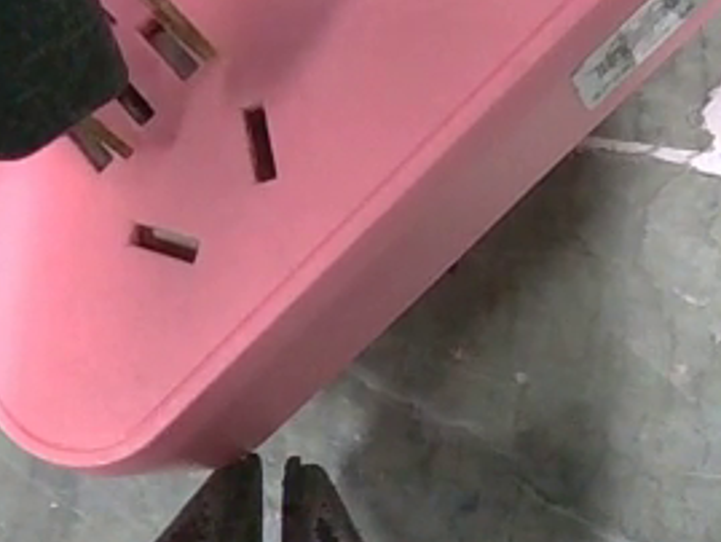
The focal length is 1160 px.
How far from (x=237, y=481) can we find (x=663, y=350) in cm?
6.0

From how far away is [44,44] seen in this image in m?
0.086

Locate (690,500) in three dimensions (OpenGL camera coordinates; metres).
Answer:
(0.042, -0.030, -0.149)

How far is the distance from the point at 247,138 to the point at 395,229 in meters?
0.016

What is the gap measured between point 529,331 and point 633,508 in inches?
1.07

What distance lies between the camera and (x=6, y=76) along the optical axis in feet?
0.279

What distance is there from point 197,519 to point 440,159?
4.4 cm

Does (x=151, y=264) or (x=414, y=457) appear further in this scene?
(x=414, y=457)

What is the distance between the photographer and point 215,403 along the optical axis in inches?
4.48

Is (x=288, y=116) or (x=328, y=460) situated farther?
(x=328, y=460)

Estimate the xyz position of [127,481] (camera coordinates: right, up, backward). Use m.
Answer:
(-0.036, -0.033, -0.177)

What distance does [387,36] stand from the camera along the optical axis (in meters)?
0.108

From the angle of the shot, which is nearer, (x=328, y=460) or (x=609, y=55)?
(x=609, y=55)

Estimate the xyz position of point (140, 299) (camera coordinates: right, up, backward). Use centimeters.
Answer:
(-2.2, -0.3, -11.3)

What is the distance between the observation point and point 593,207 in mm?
159

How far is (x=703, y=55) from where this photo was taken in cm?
15.7

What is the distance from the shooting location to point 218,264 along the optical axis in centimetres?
11.0

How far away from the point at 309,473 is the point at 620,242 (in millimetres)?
54

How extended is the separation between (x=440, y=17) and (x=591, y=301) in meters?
0.062

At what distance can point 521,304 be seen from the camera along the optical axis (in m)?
0.160

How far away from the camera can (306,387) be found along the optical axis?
0.124 meters
